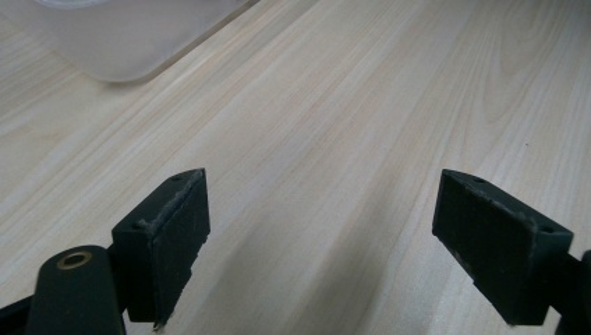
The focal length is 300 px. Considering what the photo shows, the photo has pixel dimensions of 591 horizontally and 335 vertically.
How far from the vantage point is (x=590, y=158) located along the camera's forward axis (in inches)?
6.03

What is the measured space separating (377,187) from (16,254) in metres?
0.150

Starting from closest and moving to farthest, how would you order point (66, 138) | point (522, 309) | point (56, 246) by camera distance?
point (522, 309) → point (56, 246) → point (66, 138)

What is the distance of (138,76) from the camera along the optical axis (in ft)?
0.505

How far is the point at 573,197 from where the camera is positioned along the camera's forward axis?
0.465ft

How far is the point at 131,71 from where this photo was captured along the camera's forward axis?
149 mm

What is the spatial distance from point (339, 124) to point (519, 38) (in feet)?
0.480

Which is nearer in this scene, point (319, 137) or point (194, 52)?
point (319, 137)

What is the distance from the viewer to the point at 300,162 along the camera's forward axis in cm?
14.3

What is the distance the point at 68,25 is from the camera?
0.117m

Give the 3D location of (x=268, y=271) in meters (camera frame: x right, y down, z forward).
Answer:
(-0.011, 0.041, 0.119)

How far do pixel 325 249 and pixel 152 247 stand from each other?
0.259 feet

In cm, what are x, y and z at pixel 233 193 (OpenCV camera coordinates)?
(-2.8, 1.1, 13.4)

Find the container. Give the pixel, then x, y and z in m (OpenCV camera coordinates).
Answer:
[126, 35], at (-0.074, -0.058, 0.131)

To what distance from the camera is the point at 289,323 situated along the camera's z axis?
111 millimetres

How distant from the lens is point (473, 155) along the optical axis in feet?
0.494

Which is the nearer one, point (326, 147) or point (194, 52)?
point (326, 147)

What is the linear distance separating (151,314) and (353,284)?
0.079 m
